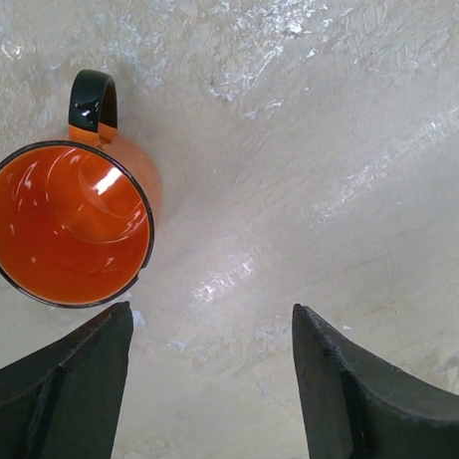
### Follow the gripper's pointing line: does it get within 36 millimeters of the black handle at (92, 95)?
no

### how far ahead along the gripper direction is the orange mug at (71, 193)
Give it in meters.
0.137 meters

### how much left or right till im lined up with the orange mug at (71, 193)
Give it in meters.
0.102 meters to the left

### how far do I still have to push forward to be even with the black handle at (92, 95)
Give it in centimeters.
11.0 centimeters

